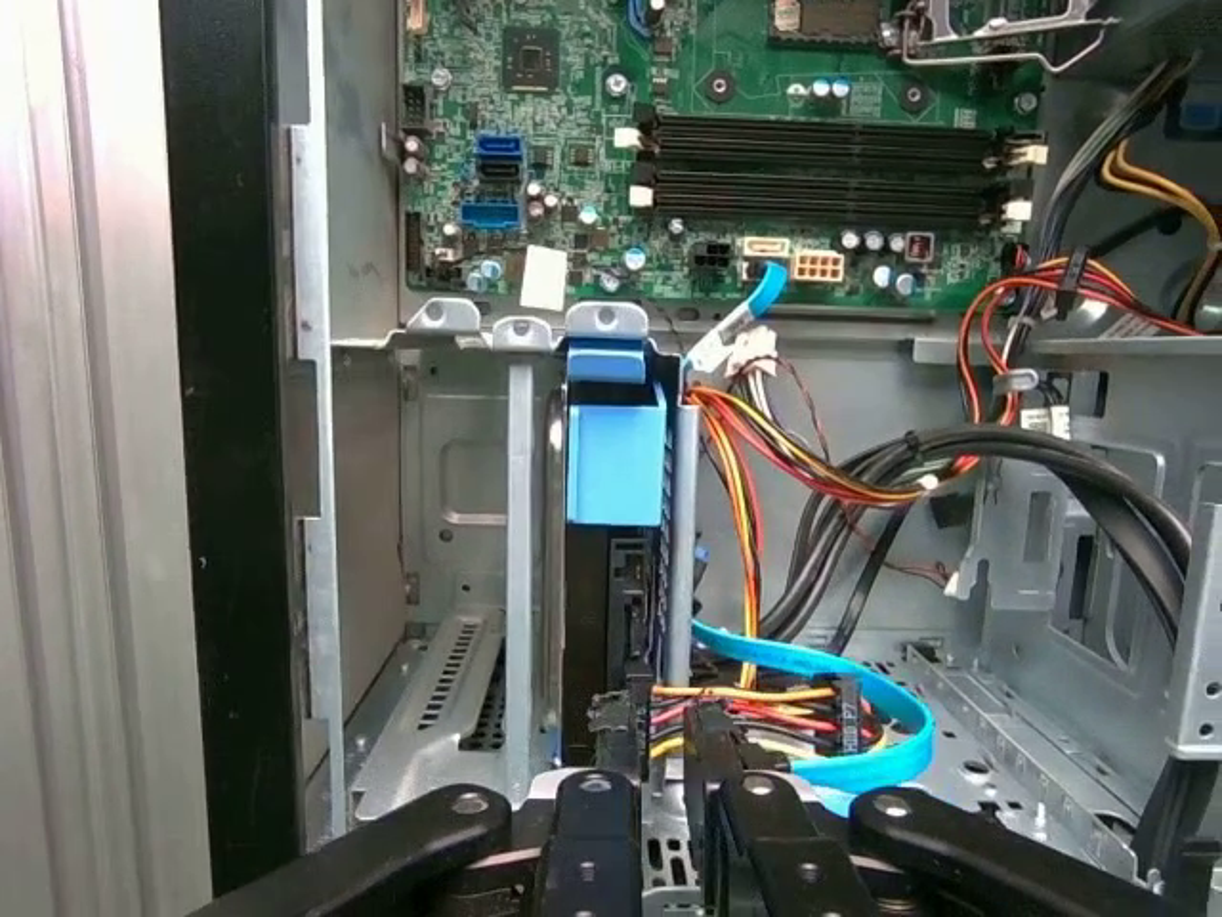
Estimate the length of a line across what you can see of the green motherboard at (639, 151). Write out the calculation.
Real span ≈ 22.7 cm
Endpoints: (404, 148), (1005, 156)
Span in the image = √((1005 - 404)² + (156 - 148)²) = 601 px
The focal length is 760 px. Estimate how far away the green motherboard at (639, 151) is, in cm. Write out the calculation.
Depth = focal length × real span / span in the image = 760 × 22.7 / 601 = 28.7 cm
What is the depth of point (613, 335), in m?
0.16
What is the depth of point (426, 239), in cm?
29.2
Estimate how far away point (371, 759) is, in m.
0.20
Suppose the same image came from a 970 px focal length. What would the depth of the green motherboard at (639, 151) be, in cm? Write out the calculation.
Depth = focal length × real span / span in the image = 970 × 22.7 / 601 = 36.6 cm
